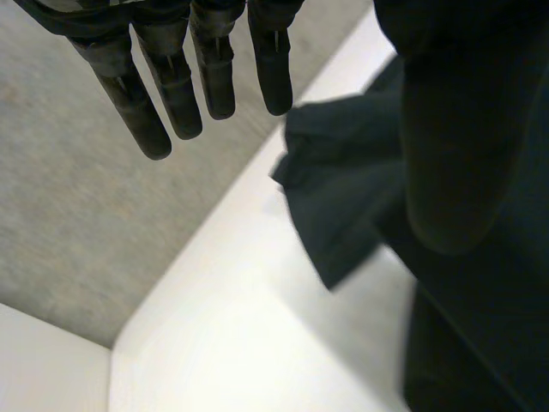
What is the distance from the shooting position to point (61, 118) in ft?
1.941

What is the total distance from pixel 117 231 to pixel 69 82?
28.2cm

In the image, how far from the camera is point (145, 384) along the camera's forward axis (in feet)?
1.699

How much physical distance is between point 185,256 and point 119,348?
21.8 cm

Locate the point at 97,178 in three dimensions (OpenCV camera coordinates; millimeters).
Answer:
(-337, -57, 634)

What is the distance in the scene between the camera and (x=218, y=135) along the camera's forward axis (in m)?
0.709

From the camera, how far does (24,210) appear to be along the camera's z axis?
597mm

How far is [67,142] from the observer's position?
0.602m

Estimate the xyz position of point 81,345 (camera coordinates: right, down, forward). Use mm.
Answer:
(-373, 264, 644)

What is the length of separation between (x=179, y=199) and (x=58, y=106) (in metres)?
0.269

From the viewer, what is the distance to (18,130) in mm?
570

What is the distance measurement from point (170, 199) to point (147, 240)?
0.097 metres

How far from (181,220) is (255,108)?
0.287 meters

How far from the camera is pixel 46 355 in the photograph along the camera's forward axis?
562 millimetres

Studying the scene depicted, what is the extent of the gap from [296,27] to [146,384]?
742mm

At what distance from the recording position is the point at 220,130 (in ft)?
2.324

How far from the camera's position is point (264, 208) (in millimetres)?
599

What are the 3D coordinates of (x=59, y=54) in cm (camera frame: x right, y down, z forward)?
(-37.0, -26.5, 57.2)
